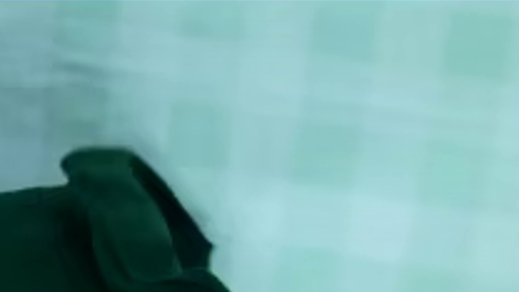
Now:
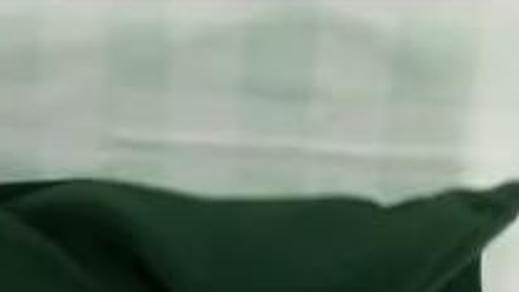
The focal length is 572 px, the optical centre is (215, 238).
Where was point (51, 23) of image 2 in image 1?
out of view
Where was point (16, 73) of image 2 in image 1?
out of view
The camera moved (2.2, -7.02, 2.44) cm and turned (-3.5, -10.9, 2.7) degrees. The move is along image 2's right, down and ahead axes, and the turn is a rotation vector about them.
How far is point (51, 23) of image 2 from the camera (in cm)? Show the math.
Match in image 1: out of view, so can't triangulate
Estimated depth ~ 33.1 cm
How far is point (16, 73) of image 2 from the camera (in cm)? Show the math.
Match in image 1: out of view, so can't triangulate
Estimated depth ~ 34.3 cm
